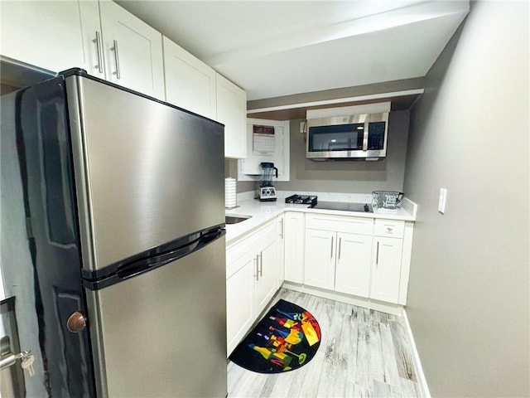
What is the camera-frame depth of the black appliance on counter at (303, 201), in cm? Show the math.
Opposite edges: (284, 199), (317, 201)
Actual size parallel to the image plane ≈ 38.8 cm
Size in the image = √((317 − 284)² + (201 − 199)²) = 33 px
Focal length ≈ 220 px
Distance from the camera = focal length × actual size / size in the image = 220 × 38.8 / 33 = 258.7 cm
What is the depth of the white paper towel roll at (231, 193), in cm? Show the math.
Opposite edges: (230, 177), (231, 209)
Actual size parallel to the image plane ≈ 32.4 cm
Size in the image = √((231 − 230)² + (209 − 177)²) = 32 px
Distance from the camera = focal length × actual size / size in the image = 220 × 32.4 / 32 = 222.8 cm
